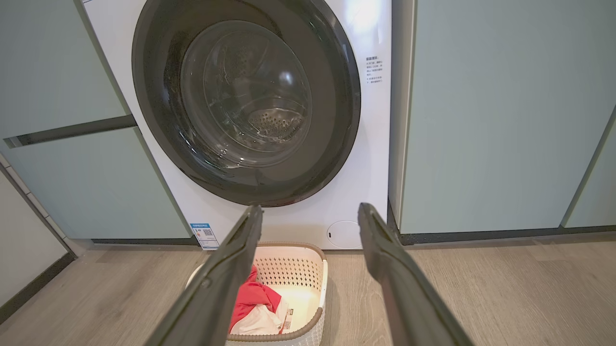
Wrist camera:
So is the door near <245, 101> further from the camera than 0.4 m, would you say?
Yes.
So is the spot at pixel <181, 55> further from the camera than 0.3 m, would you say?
Yes.
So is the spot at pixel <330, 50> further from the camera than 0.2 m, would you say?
Yes.
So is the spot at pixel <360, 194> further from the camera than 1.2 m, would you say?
No.
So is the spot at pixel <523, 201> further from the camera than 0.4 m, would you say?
Yes.
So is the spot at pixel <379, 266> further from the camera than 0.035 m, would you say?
Yes.
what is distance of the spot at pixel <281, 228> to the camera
About 0.697 m.
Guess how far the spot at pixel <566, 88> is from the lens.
About 0.429 m.
